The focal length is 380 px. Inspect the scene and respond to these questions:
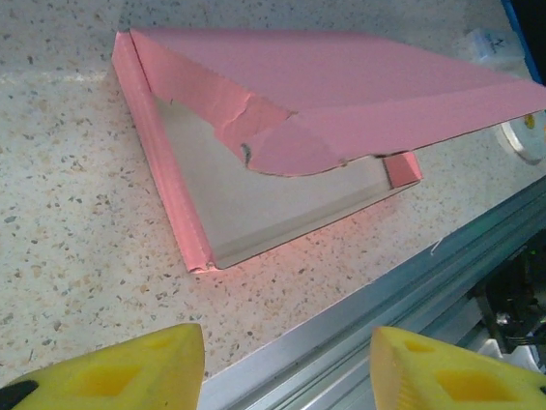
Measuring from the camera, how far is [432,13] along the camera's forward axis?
0.436m

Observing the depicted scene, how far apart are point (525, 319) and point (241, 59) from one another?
382mm

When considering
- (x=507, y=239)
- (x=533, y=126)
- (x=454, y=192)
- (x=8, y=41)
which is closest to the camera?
(x=8, y=41)

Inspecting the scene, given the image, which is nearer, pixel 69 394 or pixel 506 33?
pixel 69 394

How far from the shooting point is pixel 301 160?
100mm

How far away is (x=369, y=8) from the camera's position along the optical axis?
1.203ft

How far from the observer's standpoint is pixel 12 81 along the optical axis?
18.5cm

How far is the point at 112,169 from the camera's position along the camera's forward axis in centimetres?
20.0

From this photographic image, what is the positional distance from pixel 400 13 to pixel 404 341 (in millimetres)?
410

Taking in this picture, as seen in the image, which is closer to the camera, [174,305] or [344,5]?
[174,305]

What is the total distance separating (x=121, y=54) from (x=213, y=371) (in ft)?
0.577

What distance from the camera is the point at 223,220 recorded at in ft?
0.747

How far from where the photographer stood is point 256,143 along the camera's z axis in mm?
104

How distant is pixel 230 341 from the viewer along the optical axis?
212mm

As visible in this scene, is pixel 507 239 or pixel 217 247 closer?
pixel 217 247

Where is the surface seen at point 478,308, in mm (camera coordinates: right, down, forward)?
(195, 98, 349)

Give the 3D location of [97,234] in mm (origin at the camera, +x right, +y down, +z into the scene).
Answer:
(-88, 15, 189)

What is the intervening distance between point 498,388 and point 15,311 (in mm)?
182

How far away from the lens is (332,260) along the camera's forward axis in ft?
0.874

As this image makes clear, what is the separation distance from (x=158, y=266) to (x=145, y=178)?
0.160ft

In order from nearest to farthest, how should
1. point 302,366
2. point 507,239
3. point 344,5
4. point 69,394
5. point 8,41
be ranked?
point 69,394 → point 8,41 → point 302,366 → point 344,5 → point 507,239

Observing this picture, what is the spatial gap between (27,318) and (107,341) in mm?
36

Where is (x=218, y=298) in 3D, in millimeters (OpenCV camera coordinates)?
(-31, 53, 215)
